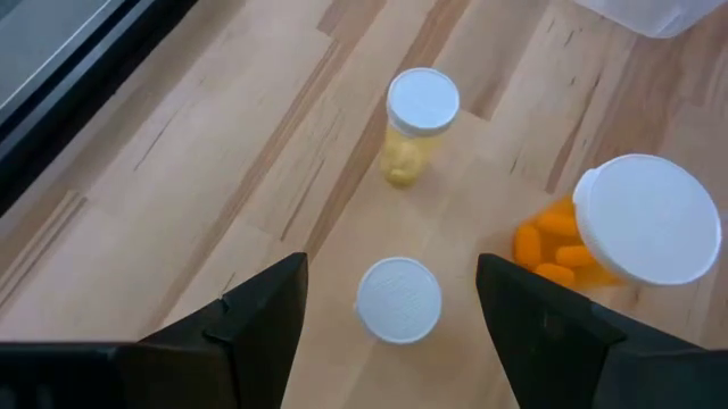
Find the distance between the point at (305, 193) and the camera. [metres] No need to be exact. Reply in plain English.
Answer: Roughly 0.19 meters.
How far into the scene is the point at (274, 361), counting from the camera? [metres] No need to be exact. Reply in plain English.
Answer: The depth is 0.08 meters.
In this photo, does the point at (410, 361) lie less than 0.22 meters from the point the shot was taken from? Yes or no?
Answer: Yes.
Could you check which is nearer to the camera, the point at (134, 184) or the point at (129, 350)? Reply in plain English.
Answer: The point at (129, 350) is nearer the lens.
Can you tell if the point at (393, 365) is more than 0.3 meters away from the camera? Yes or no?
Answer: No.
